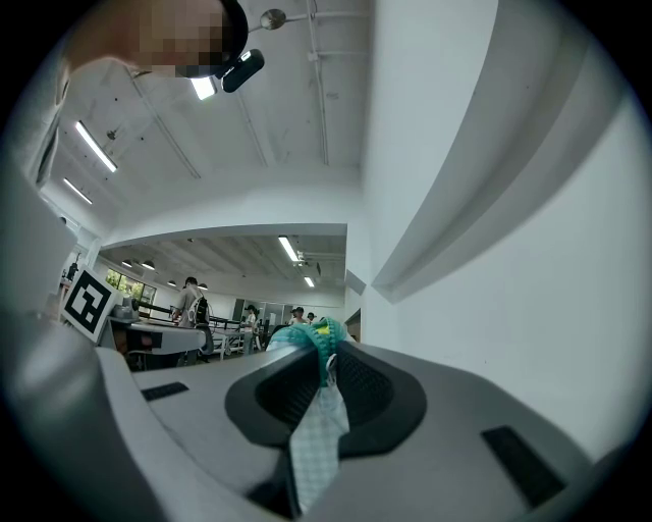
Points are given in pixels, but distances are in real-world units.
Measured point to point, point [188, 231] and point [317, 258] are 2.7 m apart.
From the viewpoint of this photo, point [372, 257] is 1.1 m away.
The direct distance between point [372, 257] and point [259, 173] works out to 2.1 m.
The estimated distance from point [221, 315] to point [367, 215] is 6.7 m.
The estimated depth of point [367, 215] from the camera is 1.4 m.
